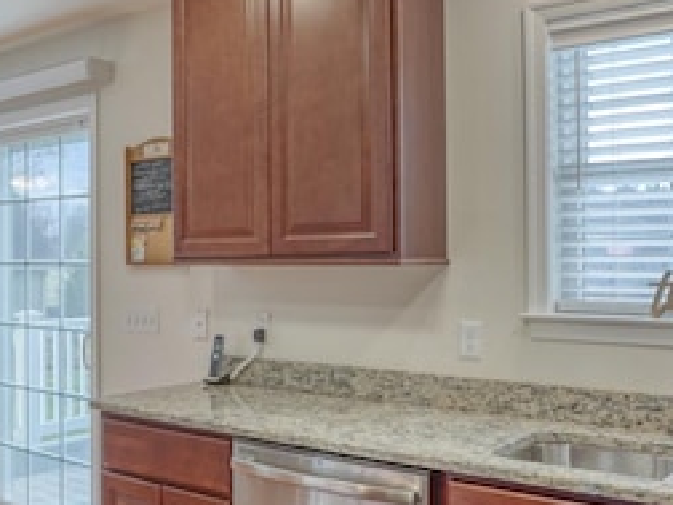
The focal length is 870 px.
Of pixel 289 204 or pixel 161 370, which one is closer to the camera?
pixel 289 204

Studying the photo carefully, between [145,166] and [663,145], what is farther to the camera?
[145,166]

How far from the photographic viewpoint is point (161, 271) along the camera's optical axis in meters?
3.56

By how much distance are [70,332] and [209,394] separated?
3.86 ft

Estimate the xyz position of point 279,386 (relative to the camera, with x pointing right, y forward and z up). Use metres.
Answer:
(-0.22, 3.22, -0.49)

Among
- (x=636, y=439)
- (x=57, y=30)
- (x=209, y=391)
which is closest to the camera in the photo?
(x=636, y=439)

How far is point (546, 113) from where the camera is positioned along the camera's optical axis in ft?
9.00

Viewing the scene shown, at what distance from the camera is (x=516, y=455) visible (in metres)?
2.42

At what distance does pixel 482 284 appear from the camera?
2833 mm

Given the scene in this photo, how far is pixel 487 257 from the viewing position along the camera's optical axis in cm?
283

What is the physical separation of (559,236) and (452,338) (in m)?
0.45

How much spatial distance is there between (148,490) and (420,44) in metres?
1.64

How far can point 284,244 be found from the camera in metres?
2.83

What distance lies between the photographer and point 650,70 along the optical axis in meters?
2.64

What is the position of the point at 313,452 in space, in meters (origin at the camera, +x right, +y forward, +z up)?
(-0.07, 2.38, -0.54)

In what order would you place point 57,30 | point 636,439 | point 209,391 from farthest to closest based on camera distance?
point 57,30
point 209,391
point 636,439

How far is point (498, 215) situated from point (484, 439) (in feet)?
2.40

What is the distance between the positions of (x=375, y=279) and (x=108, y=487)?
3.77 feet

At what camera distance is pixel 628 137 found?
266 centimetres

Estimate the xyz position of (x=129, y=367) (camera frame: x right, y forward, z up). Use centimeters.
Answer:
(-89, 366, -50)

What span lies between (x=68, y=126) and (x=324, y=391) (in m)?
1.81

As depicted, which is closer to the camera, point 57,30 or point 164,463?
point 164,463

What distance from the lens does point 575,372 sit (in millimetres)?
2678
